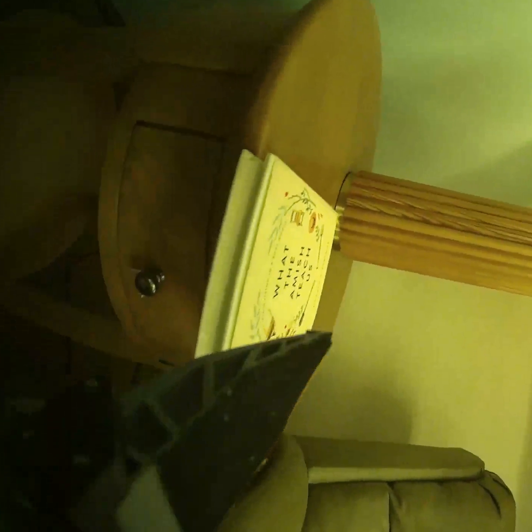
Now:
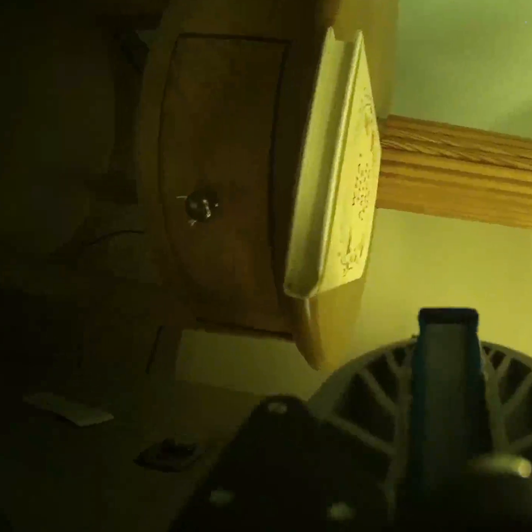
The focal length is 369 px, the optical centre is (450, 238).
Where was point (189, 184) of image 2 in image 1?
[139, 260]
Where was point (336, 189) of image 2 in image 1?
[240, 299]
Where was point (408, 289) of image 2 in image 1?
[399, 319]
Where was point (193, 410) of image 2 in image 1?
hidden
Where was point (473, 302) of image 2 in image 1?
[459, 336]
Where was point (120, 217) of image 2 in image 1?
hidden
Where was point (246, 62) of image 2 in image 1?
[189, 156]
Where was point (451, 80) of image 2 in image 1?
[443, 123]
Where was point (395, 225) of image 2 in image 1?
hidden
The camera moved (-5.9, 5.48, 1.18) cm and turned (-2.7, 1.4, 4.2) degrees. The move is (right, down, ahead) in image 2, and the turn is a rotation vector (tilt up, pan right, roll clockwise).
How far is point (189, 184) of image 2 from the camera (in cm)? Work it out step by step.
Match in image 1: (139, 260)
Lens distortion: too large to triangulate
Depth by eye ≈ 21.9 cm
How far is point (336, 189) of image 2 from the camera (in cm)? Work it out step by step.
Match in image 1: (240, 299)
Lens distortion: too large to triangulate
Depth by eye ≈ 17.3 cm
